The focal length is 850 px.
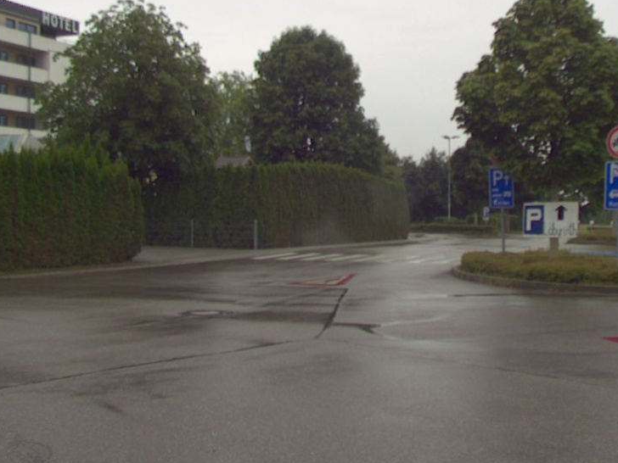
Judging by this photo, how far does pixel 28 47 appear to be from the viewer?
76.1 m

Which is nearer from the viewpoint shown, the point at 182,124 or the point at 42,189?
the point at 42,189

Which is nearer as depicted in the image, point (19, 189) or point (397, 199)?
point (19, 189)

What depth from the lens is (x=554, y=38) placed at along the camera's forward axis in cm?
1669

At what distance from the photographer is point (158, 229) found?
30.4 m

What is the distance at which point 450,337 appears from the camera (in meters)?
10.2

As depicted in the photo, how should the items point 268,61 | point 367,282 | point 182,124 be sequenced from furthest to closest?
point 268,61, point 182,124, point 367,282

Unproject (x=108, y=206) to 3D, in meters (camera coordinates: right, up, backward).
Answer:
(-5.46, 0.68, -23.15)

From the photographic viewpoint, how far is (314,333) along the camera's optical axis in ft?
34.6

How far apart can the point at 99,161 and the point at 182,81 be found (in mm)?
5508

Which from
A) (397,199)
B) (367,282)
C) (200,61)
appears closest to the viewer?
(367,282)

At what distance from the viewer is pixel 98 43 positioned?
28.8m

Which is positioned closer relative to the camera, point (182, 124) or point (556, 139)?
point (556, 139)

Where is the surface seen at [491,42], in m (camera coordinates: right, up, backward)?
(3.91, 3.92, -17.87)

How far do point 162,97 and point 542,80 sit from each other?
52.1ft

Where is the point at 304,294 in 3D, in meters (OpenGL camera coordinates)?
(-0.08, -1.14, -15.72)

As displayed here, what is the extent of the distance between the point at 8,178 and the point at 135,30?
32.2 ft

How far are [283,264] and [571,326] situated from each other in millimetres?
20221

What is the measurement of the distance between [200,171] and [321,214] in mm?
5323

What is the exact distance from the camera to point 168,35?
31.0 metres

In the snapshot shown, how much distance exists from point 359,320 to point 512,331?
91.8 inches

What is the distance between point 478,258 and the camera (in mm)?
18397

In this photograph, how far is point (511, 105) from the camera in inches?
664
